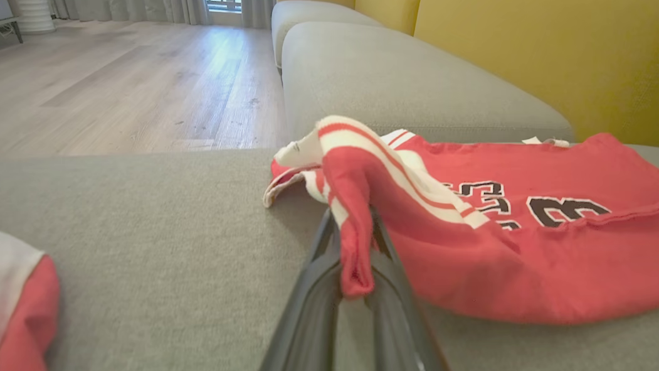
Going straight from the red cloth located at (x=354, y=250) to the surface at (x=323, y=308) covers 1.8 cm.
Going straight from the surface at (x=329, y=39) to the surface at (x=104, y=21) covers 299.4 cm.
Going straight from the surface at (x=400, y=279) to the surface at (x=22, y=198) covers 30.0 cm.
